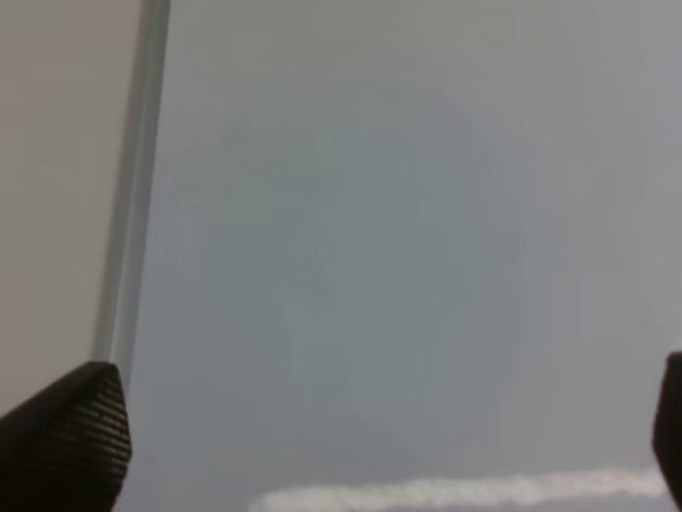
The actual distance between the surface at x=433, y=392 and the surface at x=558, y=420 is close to 7 centimetres.
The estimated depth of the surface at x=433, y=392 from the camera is 38 centimetres.
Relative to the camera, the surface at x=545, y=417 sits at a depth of 38 centimetres.
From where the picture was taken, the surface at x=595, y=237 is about 44 centimetres away.
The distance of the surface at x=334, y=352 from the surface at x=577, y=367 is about 15 centimetres.
